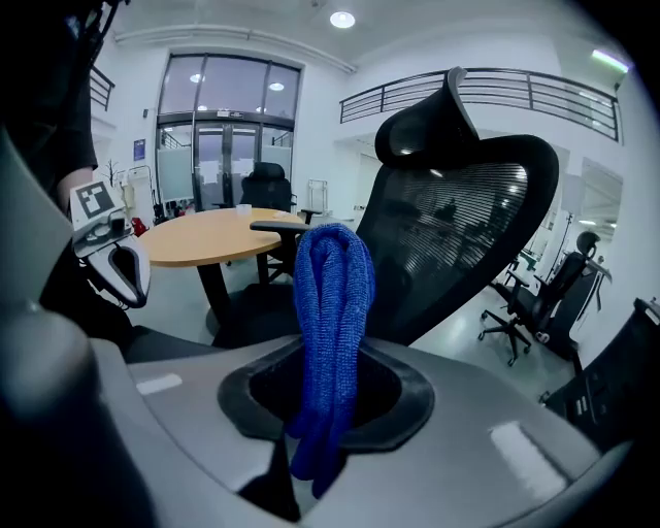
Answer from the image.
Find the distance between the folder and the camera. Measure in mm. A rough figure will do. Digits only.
No folder visible
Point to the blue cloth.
column 332, row 299
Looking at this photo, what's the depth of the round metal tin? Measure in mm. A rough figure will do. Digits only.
Not in the image
